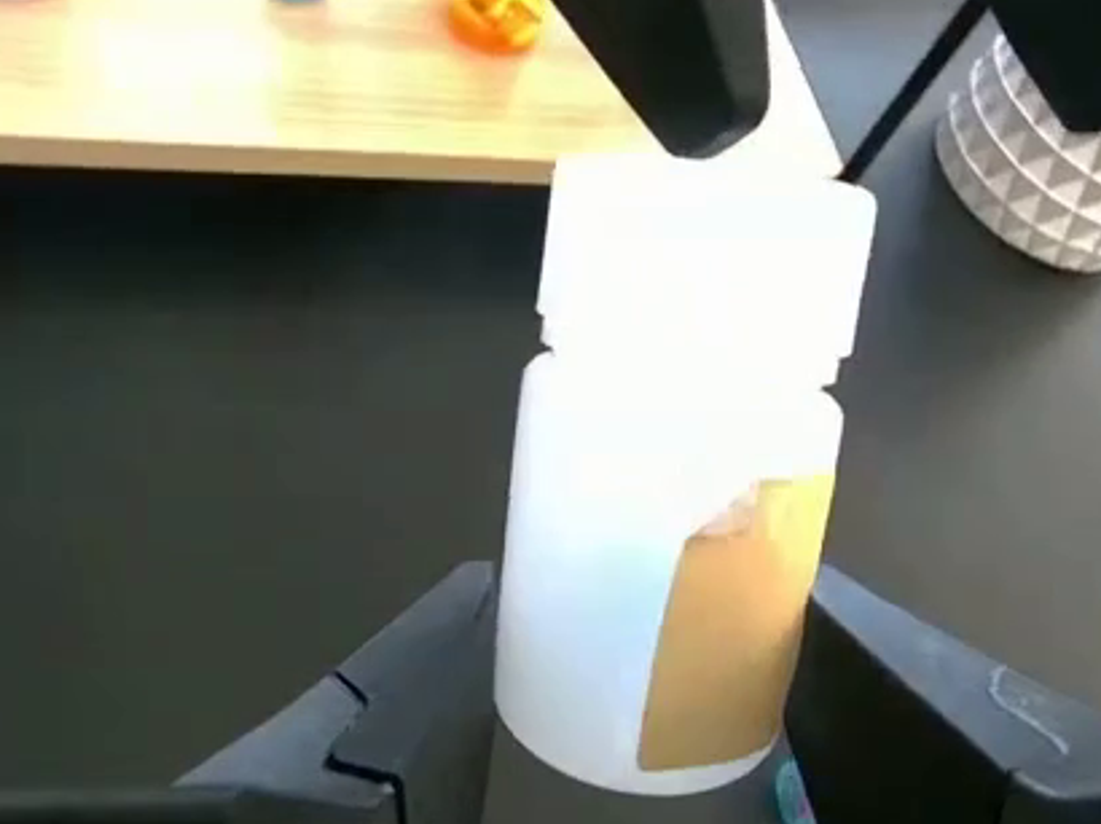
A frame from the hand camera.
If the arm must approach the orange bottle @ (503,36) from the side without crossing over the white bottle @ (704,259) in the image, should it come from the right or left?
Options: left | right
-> left
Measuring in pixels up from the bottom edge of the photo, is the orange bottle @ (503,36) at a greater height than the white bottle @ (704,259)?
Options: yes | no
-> yes
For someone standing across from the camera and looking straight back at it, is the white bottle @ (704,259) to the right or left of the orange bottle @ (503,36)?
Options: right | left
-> left
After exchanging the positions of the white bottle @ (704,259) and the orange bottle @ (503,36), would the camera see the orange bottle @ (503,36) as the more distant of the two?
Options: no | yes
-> no
